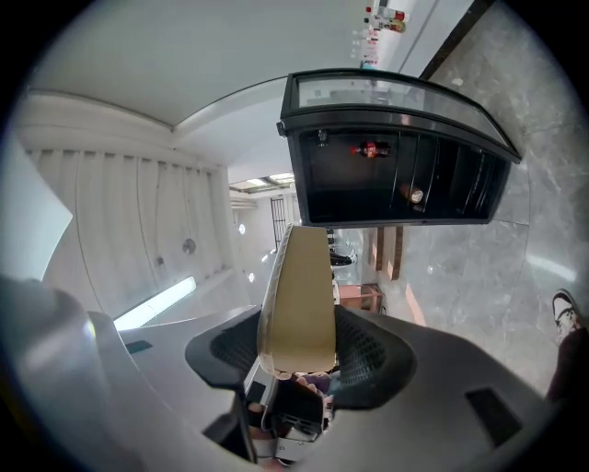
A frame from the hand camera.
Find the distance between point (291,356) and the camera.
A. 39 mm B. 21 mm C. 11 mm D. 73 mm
D. 73 mm
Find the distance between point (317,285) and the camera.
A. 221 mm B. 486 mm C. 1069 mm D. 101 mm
D. 101 mm
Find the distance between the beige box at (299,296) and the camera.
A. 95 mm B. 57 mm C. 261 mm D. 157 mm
A. 95 mm
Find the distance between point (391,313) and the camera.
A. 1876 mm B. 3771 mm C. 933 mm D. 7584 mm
A. 1876 mm
